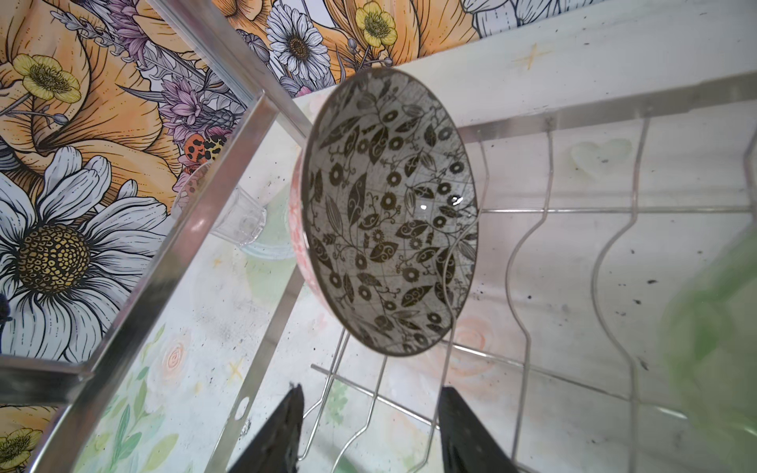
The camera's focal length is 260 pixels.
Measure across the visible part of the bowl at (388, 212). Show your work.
Real size: about 11.0 cm
Opposite edges: (379, 353), (389, 67)
Size in the image = sqrt((389 - 379)^2 + (353 - 67)^2) = 286 px
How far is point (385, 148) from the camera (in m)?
0.154
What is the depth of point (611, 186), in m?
0.177
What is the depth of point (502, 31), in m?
0.329
